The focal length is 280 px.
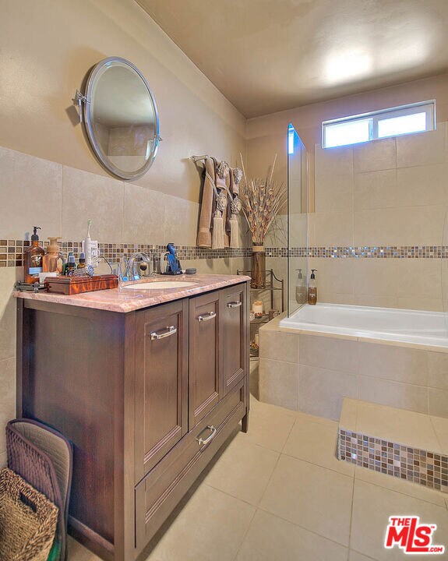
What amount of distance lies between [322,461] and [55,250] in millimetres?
1636

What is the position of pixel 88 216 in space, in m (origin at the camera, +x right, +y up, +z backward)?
(-0.65, 0.31, -1.34)

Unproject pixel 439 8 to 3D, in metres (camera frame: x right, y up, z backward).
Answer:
(1.29, 1.63, -1.68)

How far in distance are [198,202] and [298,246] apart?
1084mm

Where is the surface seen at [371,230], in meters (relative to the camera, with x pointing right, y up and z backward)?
(1.36, 0.46, -2.58)

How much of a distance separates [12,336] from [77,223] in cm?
54

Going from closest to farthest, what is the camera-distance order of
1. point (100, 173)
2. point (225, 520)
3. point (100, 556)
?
point (100, 556), point (225, 520), point (100, 173)

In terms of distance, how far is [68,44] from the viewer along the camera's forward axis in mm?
1243

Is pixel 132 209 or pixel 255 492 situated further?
pixel 132 209

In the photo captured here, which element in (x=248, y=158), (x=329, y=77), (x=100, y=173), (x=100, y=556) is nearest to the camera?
(x=100, y=556)

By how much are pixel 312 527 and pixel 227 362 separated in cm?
72

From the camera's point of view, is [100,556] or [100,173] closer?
[100,556]

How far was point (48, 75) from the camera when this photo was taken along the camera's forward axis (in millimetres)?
1162

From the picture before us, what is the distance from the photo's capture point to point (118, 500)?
84 cm

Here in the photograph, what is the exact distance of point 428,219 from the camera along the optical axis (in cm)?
240

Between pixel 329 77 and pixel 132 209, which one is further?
pixel 329 77

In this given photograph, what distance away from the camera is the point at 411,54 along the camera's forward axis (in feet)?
6.80

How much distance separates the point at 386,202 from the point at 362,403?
177 cm

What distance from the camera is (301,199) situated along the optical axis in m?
2.64

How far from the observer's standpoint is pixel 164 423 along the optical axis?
992mm

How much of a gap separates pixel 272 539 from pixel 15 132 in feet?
5.97

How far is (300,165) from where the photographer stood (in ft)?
8.38

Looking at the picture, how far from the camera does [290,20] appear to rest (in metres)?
1.77
